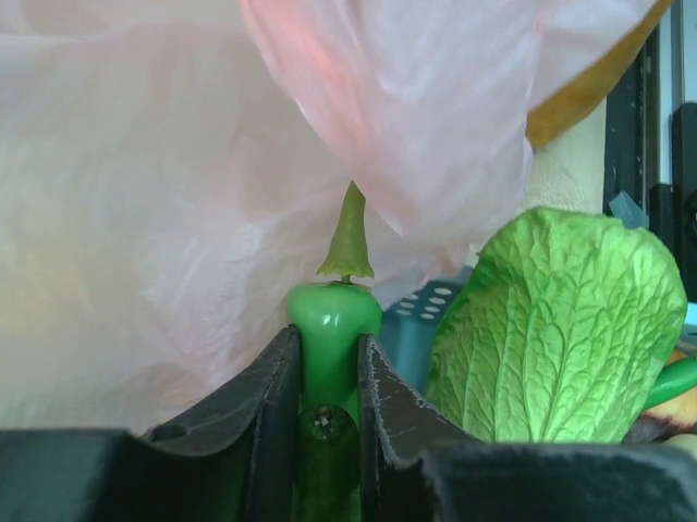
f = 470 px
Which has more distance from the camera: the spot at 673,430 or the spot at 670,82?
The spot at 670,82.
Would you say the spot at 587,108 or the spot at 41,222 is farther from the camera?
The spot at 587,108.
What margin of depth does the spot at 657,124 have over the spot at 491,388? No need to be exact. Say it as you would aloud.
One hundred eighty-four millimetres.
